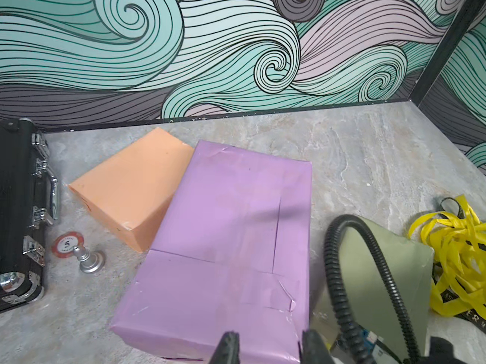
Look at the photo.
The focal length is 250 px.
forward reach from the jaw tips to the small metal knob near (92, 260): 20.8 cm
forward reach from the jaw tips to the purple box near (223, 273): 12.5 cm
left or right from the fingertips to the small metal knob near (92, 260): left
side shift to align with the purple box: left: 4.5 cm
